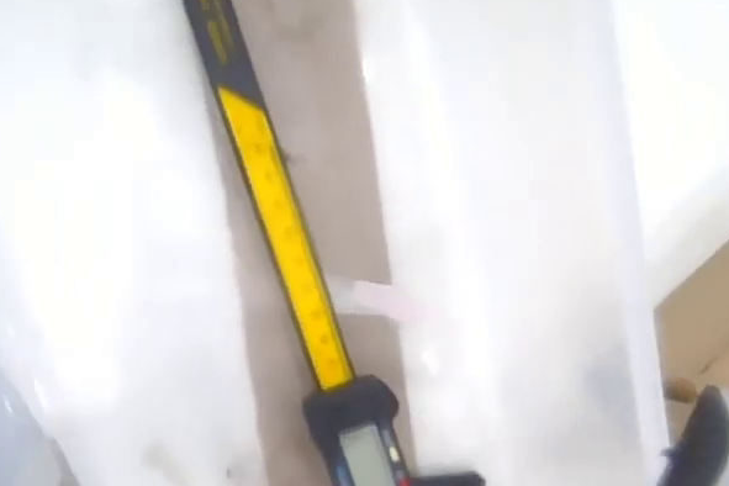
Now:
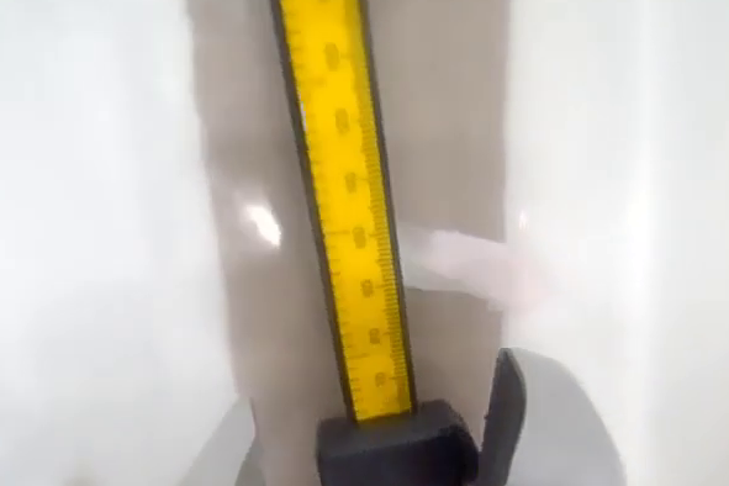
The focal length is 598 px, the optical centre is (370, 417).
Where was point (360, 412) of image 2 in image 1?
[323, 384]
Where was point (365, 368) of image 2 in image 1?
[322, 358]
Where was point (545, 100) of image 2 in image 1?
[401, 212]
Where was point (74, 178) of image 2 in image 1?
[163, 266]
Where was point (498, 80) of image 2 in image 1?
[376, 205]
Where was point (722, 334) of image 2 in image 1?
[526, 328]
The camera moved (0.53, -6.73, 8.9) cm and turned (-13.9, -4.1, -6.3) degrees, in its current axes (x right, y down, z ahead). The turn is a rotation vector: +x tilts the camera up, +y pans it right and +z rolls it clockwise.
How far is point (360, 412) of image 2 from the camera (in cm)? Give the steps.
Match in image 1: (323, 384)
Lens distortion: small
Without the rotation = (323, 384) rotated by (13.9, 4.1, 6.3) degrees = (377, 231)
Shift in y = 231 - 412 = -181 px
Pixels from centre = 231 - 417 = -186 px
Depth = (focal length * move down - pixels from centre * move ahead) / shift = (598 * (-6.73) - (-186) * 8.9) / (-181) = (-4024.54 - (-1655.4)) / (-181) = -2369.14 / (-181) = 13.1 cm
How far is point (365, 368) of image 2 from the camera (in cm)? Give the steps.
Match in image 1: (322, 358)
Lens distortion: small
Without the rotation = (322, 358) rotated by (13.9, 4.1, 6.3) degrees = (379, 203)
Shift in y = 203 - 368 = -165 px
Pixels from centre = 203 - 417 = -214 px
Depth = (focal length * move down - pixels from centre * move ahead) / shift = (598 * (-6.73) - (-214) * 8.9) / (-165) = (-4024.54 - (-1904.6)) / (-165) = -2119.94 / (-165) = 12.8 cm
